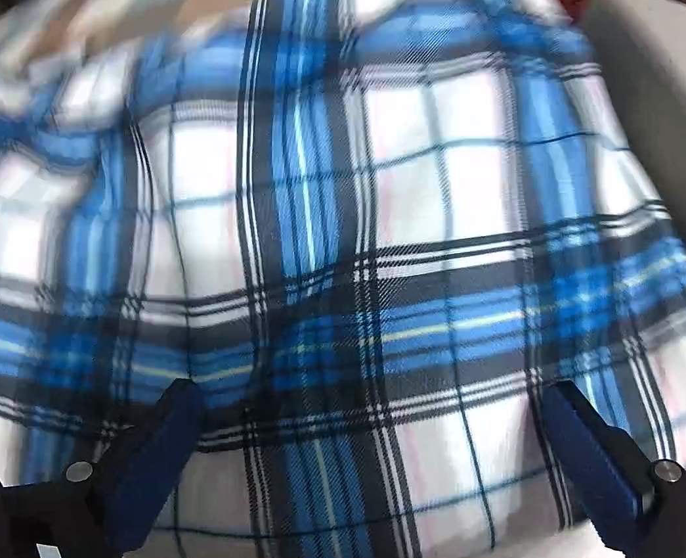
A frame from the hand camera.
Q1. Between the spot at x=279, y=433 and the spot at x=189, y=223, what's closest to the camera?
A1. spot at x=279, y=433

Q2. Between the spot at x=203, y=117 and the spot at x=91, y=418, what's closest to the camera?
A2. spot at x=91, y=418

Q3. Between the spot at x=163, y=378 and the spot at x=134, y=97, what's closest to the camera?
A3. spot at x=163, y=378

